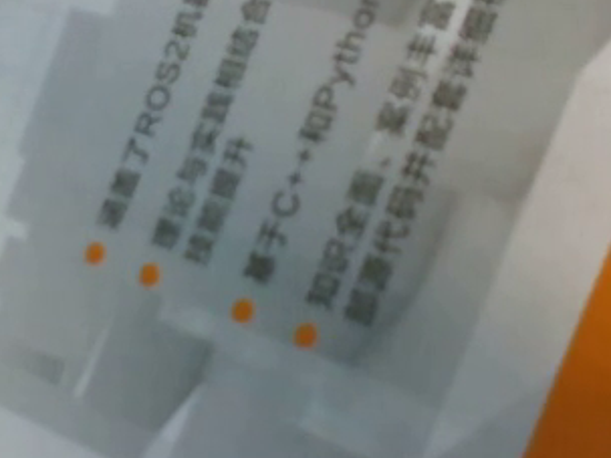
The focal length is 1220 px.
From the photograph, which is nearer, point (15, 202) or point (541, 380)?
point (541, 380)

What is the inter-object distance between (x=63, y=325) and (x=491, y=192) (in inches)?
2.13

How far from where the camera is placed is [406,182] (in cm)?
14.0

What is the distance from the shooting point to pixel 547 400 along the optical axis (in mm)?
131

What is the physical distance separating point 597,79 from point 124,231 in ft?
0.187

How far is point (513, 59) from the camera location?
139mm

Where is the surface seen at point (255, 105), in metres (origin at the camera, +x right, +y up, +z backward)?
(-0.006, 0.015, -0.148)

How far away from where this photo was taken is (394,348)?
0.137 meters

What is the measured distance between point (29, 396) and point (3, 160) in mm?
31

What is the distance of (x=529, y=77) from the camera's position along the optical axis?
138 mm

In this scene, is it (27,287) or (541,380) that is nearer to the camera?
(541,380)

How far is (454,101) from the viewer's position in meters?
0.140

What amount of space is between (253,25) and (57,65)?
0.089ft

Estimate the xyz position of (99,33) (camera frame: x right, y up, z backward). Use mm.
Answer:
(-26, 25, -157)

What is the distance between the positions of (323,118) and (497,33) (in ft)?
0.069

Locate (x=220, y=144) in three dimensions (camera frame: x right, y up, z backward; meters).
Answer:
(-0.010, 0.010, -0.148)

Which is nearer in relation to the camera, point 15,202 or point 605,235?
point 605,235

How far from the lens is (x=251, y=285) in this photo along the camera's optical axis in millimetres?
144

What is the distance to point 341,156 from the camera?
143mm

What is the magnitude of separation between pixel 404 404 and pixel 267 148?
1.36 inches

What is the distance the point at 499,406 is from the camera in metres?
0.132
